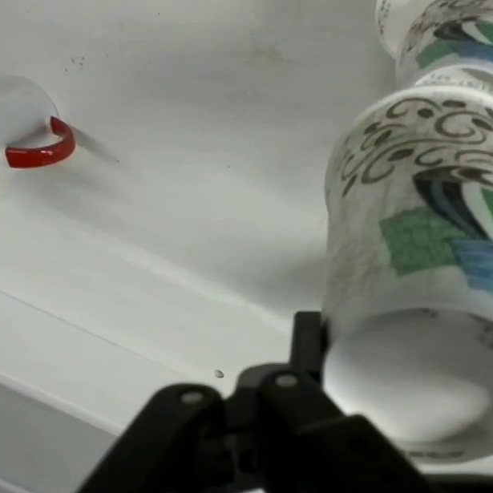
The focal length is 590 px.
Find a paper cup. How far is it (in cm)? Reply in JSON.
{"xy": [435, 268], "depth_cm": 14.7}
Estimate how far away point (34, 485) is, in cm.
60.2
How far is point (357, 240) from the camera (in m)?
0.168
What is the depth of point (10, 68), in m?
0.550
